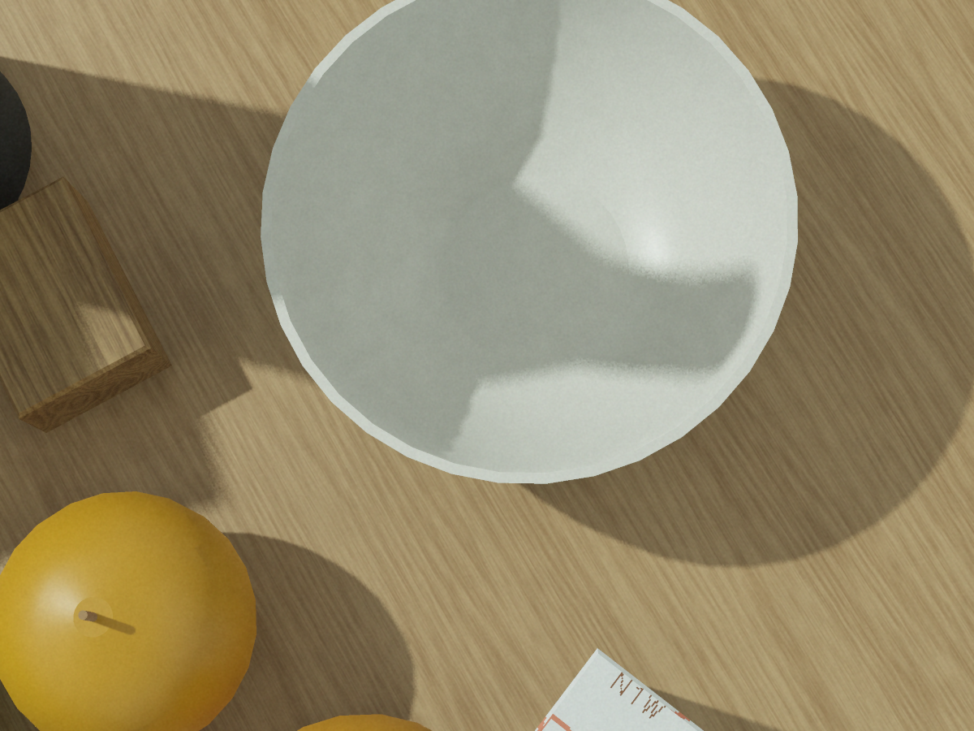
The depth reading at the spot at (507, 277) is 22.4 inches.
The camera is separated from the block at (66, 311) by 21.5 inches.
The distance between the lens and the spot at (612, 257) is 22.4 inches.
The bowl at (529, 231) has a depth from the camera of 22.5 inches.
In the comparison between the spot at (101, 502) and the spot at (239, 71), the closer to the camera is the spot at (101, 502).
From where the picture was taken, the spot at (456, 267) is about 22.5 inches away.
